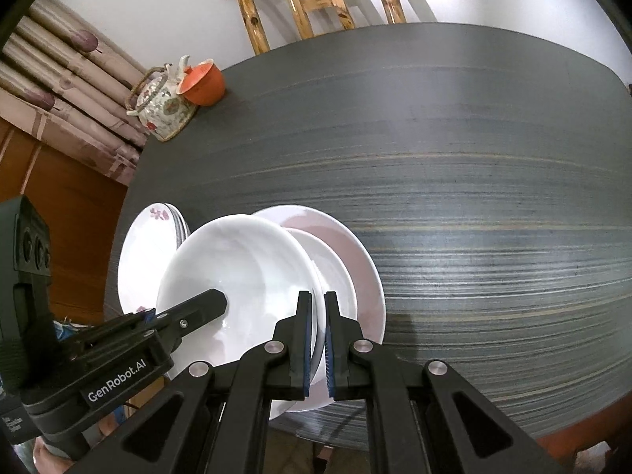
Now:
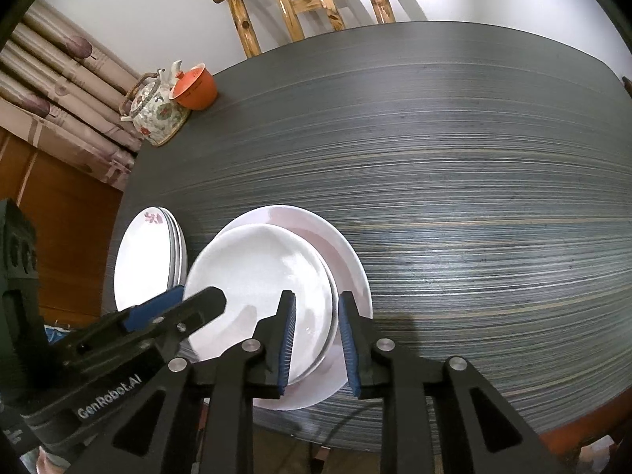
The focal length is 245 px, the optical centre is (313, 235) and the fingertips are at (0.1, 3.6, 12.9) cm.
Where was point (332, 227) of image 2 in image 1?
[345, 227]
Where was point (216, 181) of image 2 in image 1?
[225, 179]
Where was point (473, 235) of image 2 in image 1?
[482, 239]
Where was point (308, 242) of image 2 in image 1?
[325, 246]
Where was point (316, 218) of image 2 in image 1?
[328, 218]
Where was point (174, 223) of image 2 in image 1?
[180, 220]
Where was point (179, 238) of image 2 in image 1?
[185, 236]
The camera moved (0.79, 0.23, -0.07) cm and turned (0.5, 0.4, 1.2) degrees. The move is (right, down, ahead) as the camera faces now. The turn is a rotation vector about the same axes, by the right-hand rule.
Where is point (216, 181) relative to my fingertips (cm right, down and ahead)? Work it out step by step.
Same point in image 1: (225, 179)
Lens distortion: small
Corrected for the turn = (225, 179) rotated by (-0.5, -0.4, -1.2) degrees = (222, 183)
Disparity in x = 222 - 216 = 6 px, too small to triangulate
Depth by eye ≈ 30.4 cm
Right of the camera ≈ -13.0 cm
Down from the camera ≈ -7.1 cm
Offset = (right, down, depth) - fingertips = (-13.0, -7.1, 30.4) - (0.1, 3.6, 12.9) = (-13.1, -10.7, 17.5) cm
Would closing now pinch that exact spot? no
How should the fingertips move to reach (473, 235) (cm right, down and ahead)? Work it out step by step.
Same point in image 1: (482, 239)
Lens distortion: too large to triangulate
Depth by eye ≈ 17.7 cm
Right of the camera ≈ 13.7 cm
Down from the camera ≈ 0.0 cm
Offset = (right, down, depth) - fingertips = (13.7, 0.0, 17.7) - (0.1, 3.6, 12.9) = (13.6, -3.6, 4.8) cm
Would closing now pinch that exact spot? no
